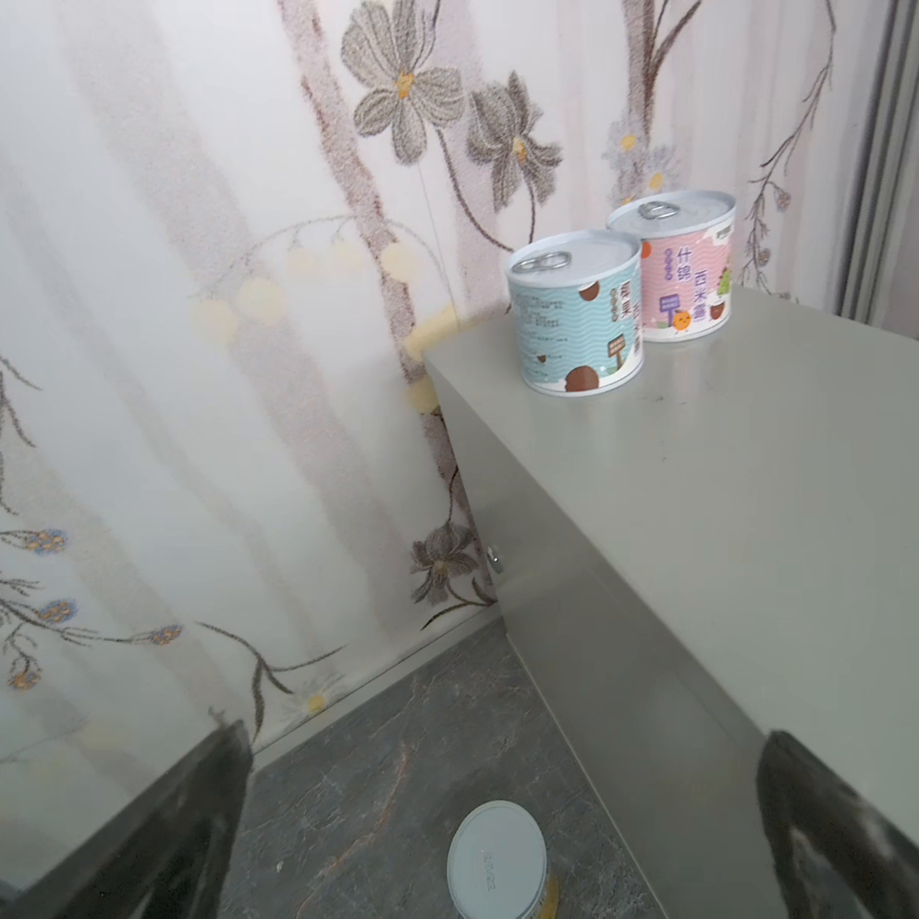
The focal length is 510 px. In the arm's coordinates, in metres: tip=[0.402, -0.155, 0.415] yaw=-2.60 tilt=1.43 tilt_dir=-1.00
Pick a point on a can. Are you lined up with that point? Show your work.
Can: pixel (577, 273)
Going straight down, the gripper lands at: (543, 876)
Error right in the image ~ 0.046 m
Error up in the image ~ 0.218 m
Image right, in the arm's axes = (cos(yaw), sin(yaw)) = (cos(-2.60), sin(-2.60)) = (-0.857, -0.516)
Image up, in the arm's axes = (-sin(yaw), cos(yaw)) = (0.516, -0.857)
Move = error right * image right + error up * image up = 0.046 * (-0.857, -0.516) + 0.218 * (0.516, -0.857) = (0.073, -0.211) m
New position = tip + move = (0.402, -0.155) + (0.073, -0.211) = (0.475, -0.366) m
Distance to move = sqrt(0.073**2 + (-0.211)**2) = 0.223 m
Lined up (within 0.02 m)? 0.223 >= 0.02, so no
